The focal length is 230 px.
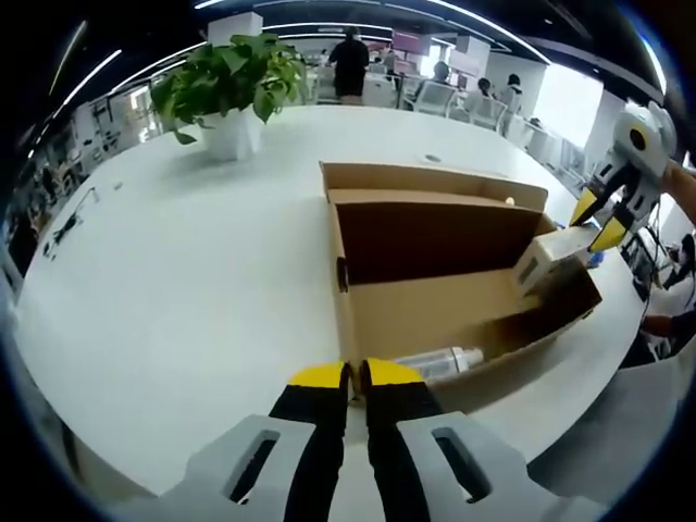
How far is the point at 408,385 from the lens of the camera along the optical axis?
82mm

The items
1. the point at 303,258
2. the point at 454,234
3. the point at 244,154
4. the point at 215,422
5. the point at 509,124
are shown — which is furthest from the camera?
the point at 509,124

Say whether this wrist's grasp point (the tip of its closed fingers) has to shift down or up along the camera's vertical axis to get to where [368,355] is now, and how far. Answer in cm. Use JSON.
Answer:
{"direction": "down", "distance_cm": 3.6}

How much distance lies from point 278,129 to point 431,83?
218.1 centimetres

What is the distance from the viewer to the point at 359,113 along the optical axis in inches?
30.21

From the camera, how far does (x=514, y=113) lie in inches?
92.17

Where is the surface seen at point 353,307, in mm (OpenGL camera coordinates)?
(-3, -48, -227)

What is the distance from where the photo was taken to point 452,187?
36.6 centimetres

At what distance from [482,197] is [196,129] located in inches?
39.15

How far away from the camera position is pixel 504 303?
241mm

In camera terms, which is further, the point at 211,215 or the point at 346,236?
the point at 211,215

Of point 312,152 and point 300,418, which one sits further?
point 312,152

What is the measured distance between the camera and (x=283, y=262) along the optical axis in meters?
0.261

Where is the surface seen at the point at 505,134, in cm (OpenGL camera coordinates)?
(237.0, 198.7, -269.4)

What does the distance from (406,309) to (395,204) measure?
106 millimetres

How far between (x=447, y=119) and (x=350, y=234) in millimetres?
1075

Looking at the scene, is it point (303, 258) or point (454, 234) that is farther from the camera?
point (303, 258)

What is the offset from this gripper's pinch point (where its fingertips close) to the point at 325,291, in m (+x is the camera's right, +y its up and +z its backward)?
(-0.030, 0.016, -0.115)

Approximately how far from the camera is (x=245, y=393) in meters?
0.160

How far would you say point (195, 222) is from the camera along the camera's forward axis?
0.978 feet

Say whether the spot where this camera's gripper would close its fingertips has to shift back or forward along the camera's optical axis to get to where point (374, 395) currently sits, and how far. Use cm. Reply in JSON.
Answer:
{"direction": "back", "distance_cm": 4.7}

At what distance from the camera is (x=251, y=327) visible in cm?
20.3

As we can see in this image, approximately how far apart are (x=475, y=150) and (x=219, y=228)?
755 millimetres

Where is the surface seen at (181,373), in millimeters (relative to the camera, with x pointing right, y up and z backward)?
(-174, -114, -157)

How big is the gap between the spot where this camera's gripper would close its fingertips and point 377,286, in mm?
127

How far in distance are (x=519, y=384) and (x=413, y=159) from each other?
0.488 m

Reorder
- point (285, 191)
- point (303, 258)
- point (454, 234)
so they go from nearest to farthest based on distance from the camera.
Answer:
point (454, 234) → point (303, 258) → point (285, 191)
